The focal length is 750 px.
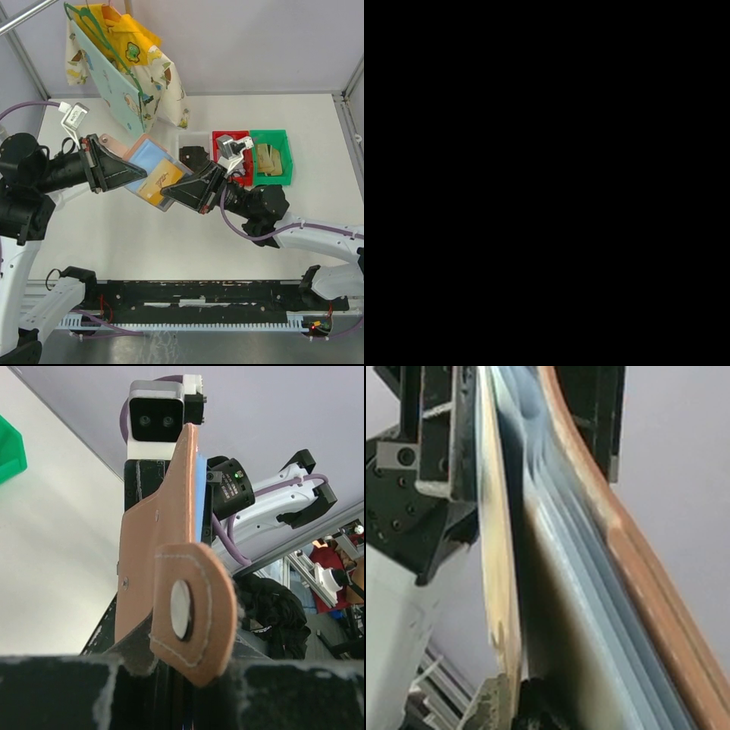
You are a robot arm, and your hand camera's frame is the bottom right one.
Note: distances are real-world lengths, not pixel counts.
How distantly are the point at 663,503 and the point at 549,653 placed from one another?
0.58 meters

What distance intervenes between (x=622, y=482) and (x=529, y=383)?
1.918ft

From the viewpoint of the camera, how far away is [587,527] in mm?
98

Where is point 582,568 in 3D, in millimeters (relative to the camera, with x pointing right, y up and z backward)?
(4, -3, -98)

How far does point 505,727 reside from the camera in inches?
4.41

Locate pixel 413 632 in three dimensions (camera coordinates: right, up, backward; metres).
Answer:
(-0.075, -0.047, -0.411)

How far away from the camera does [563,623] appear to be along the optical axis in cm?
10.8

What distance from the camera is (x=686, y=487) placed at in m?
0.68

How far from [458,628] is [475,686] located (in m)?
0.07

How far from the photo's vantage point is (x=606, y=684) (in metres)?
0.10

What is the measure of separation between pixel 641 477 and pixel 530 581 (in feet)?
1.89

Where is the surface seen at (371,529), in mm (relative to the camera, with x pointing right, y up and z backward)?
(-88, 9, -370)

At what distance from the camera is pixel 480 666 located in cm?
77.9

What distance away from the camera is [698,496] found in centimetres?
67.5

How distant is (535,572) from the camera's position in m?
0.11

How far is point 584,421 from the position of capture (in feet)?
0.76
